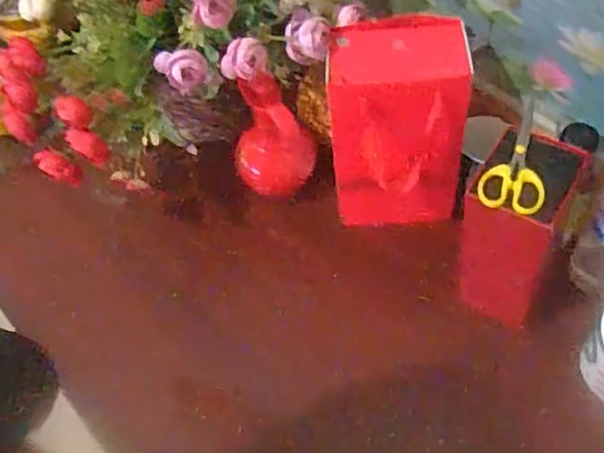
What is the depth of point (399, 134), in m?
0.72
